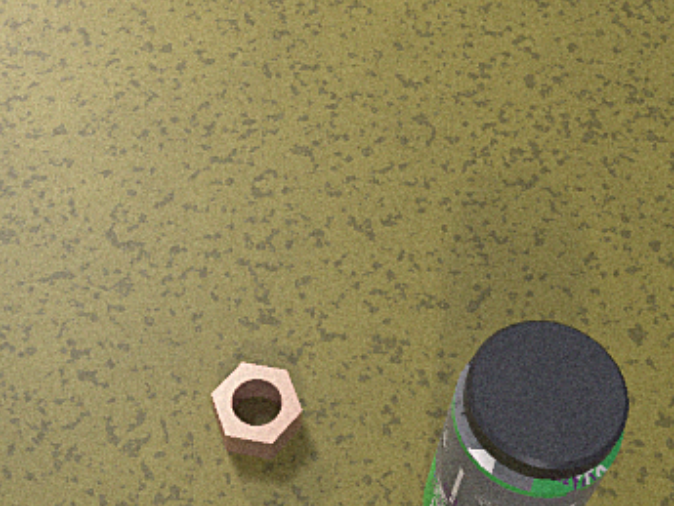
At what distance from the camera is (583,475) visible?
0.467 meters

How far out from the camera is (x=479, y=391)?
1.522 feet

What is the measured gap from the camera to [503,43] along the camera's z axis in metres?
0.736

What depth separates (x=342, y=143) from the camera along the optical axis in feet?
2.269

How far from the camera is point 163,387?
608 millimetres

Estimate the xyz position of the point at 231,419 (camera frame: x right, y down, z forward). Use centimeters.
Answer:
(-5.0, 7.9, 58.0)

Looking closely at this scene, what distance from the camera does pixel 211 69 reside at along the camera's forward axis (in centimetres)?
71.5

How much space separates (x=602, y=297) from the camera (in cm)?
64.8

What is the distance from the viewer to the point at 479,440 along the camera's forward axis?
0.465 meters

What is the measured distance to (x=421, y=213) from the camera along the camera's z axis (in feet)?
2.197
